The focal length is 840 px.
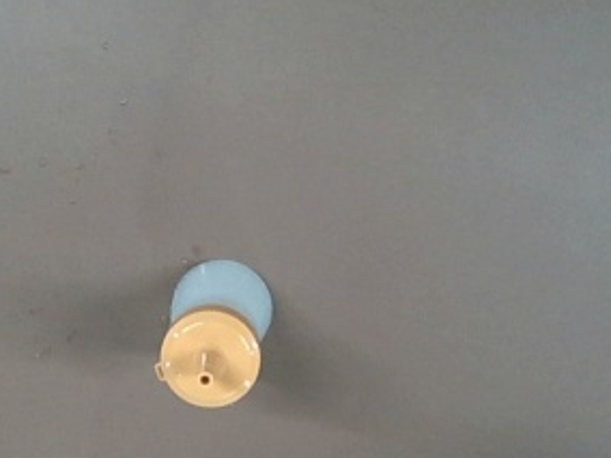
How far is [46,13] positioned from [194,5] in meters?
0.102

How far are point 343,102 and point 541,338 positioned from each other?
0.709 ft

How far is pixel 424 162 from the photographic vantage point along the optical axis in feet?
1.941

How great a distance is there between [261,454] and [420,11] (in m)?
0.327

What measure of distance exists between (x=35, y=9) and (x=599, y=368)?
0.466m

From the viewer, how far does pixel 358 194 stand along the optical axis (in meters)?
0.591

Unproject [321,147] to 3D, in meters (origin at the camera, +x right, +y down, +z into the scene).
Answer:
(0.009, -0.055, 0.587)

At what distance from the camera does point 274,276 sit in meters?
0.591

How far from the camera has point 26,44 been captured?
1.867 feet

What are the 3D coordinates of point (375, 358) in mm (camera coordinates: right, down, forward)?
(49, 93, 600)

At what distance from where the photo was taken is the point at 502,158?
595mm

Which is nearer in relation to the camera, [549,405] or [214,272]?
[214,272]

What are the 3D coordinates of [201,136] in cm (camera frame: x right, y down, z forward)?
(-7.3, -6.3, 58.1)

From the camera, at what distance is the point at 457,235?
0.597 m

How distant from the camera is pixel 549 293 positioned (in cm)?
60.4

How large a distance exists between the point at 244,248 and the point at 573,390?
25.4 cm

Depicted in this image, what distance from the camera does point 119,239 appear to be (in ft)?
1.911

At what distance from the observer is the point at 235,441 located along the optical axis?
598mm

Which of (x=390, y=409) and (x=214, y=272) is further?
(x=390, y=409)

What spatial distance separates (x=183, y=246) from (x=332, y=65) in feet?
0.522
